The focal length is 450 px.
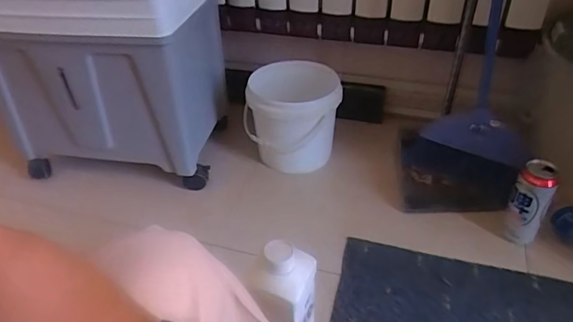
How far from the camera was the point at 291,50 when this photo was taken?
124.2 cm

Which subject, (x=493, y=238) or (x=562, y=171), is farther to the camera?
(x=562, y=171)

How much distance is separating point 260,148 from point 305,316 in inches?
20.89

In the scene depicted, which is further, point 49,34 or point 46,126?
point 46,126

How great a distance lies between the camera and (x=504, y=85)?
1066 millimetres

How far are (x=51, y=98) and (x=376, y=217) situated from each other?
0.73m

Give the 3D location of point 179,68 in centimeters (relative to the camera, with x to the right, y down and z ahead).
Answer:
(-27.9, -24.1, 118.0)

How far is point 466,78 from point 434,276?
53.5 centimetres

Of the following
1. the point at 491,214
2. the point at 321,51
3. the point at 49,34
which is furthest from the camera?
the point at 321,51

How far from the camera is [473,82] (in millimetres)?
1130

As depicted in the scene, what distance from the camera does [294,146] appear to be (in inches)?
41.50

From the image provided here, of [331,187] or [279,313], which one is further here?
[331,187]

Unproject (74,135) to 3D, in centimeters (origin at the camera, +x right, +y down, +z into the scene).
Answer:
(-47.0, -5.6, 100.1)

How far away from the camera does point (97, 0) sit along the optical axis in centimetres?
77.9

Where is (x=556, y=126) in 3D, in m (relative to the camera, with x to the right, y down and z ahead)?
(0.609, -0.079, 1.017)

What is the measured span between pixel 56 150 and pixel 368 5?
81.7 cm

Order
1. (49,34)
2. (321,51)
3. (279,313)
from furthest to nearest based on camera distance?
(321,51) → (49,34) → (279,313)

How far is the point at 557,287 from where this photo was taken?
2.722 ft

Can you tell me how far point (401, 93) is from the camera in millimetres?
1301

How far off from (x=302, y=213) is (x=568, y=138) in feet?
2.04

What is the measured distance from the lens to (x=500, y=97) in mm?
1081

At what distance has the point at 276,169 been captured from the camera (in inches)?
43.80

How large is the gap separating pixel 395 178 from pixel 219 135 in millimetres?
485
